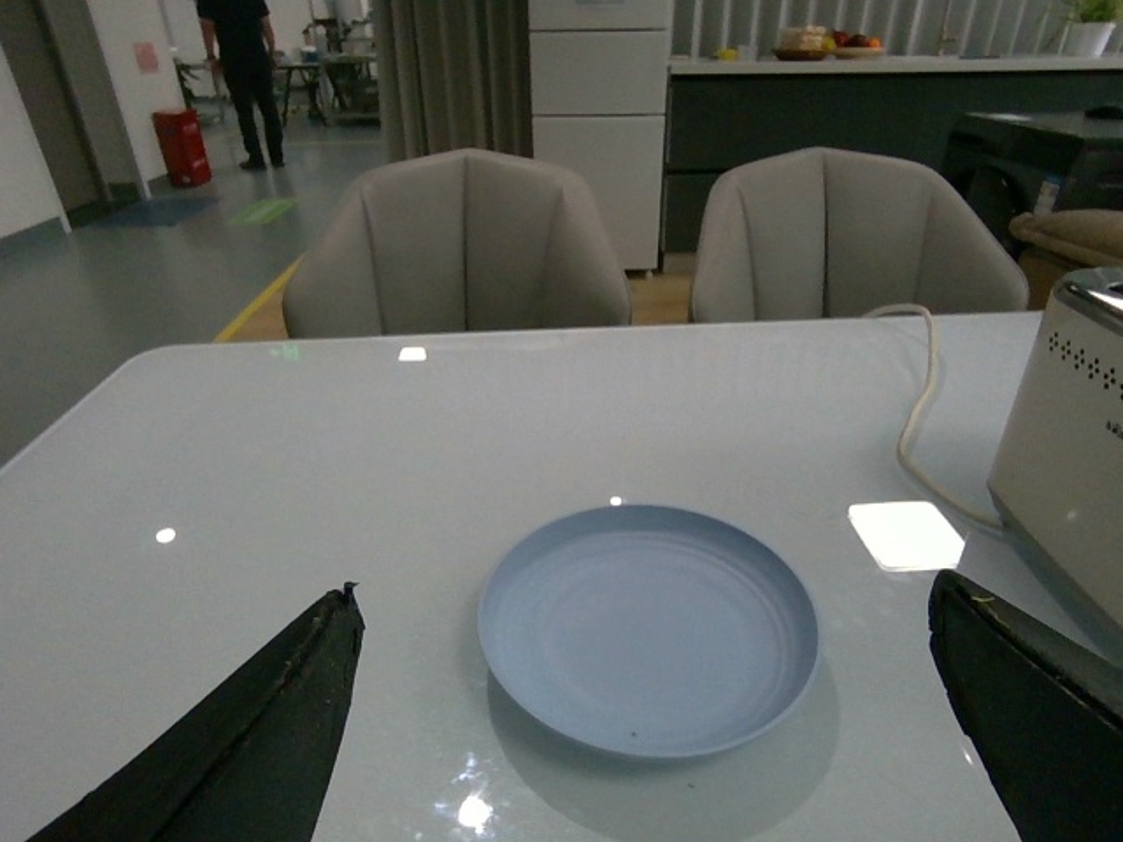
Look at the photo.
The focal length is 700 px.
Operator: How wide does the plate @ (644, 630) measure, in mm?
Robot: 193 mm.
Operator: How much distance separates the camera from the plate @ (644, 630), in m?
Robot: 0.425 m.
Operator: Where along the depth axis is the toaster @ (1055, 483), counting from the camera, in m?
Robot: 0.440 m.
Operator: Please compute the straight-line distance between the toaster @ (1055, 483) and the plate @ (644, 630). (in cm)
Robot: 27.8 cm.
